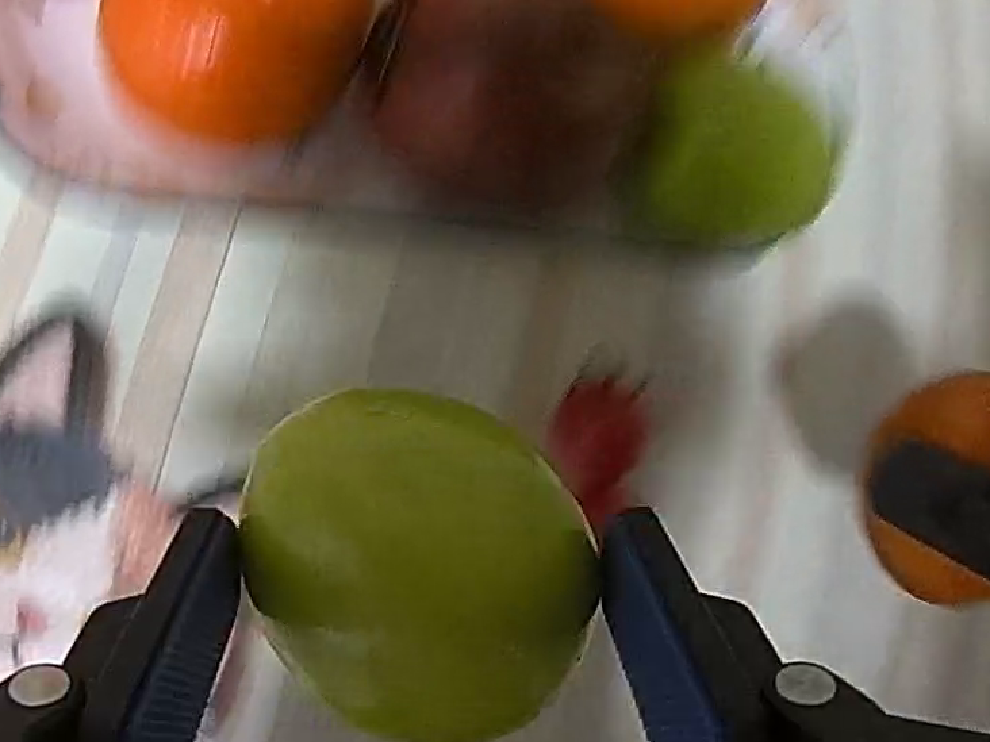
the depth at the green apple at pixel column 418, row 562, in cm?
10.2cm.
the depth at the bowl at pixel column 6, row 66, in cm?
18.7cm.
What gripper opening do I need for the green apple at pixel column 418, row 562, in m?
0.046m.
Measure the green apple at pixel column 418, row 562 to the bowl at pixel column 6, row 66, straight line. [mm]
164mm.
